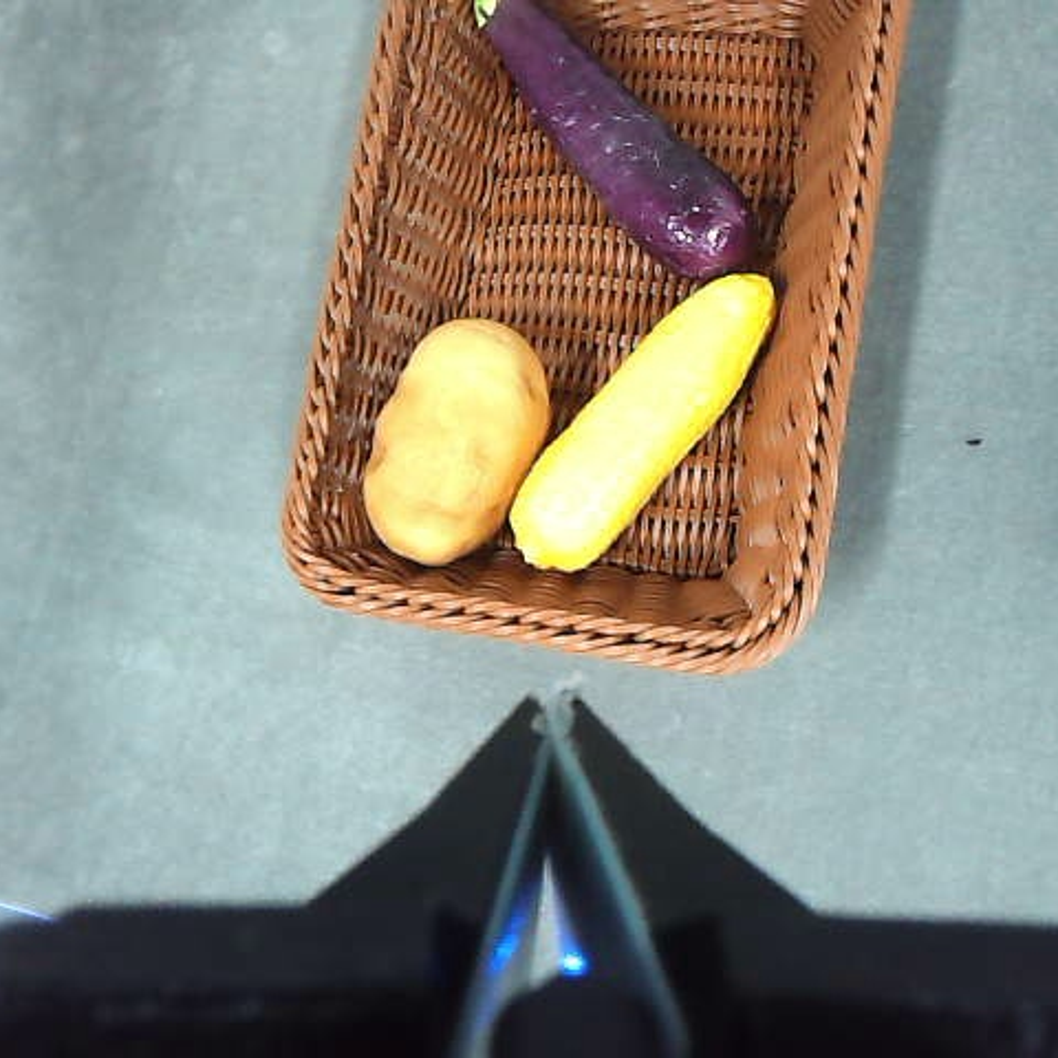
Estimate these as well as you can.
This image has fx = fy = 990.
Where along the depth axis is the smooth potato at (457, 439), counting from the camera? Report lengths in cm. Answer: It's about 34.8 centimeters away.
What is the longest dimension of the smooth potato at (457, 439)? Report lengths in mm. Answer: About 91 millimeters, I think.
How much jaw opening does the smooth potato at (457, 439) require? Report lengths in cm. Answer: My estimate is 5.6 centimeters.
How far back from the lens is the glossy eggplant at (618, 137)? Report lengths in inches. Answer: Maybe 14.6 inches.
